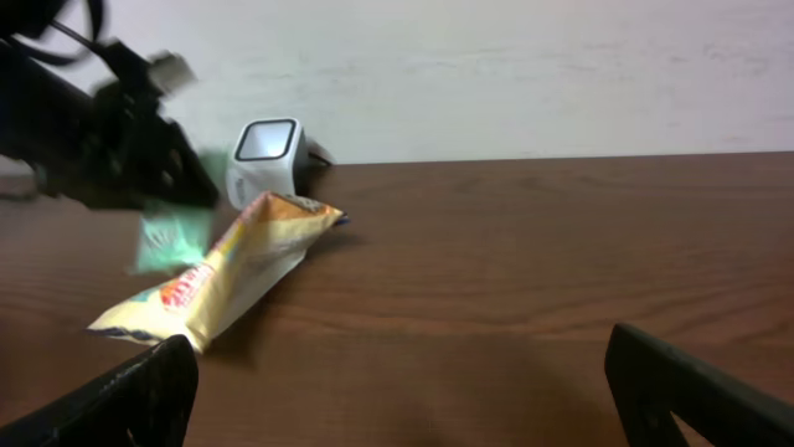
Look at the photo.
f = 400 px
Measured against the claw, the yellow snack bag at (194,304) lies left.
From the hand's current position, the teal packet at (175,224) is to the left.
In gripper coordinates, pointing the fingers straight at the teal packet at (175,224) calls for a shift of 0.178 m left and 0.066 m down.
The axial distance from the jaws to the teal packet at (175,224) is 0.222 m.
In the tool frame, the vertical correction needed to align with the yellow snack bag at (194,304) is 0.092 m down.
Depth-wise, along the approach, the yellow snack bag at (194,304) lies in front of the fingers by 0.150 m.
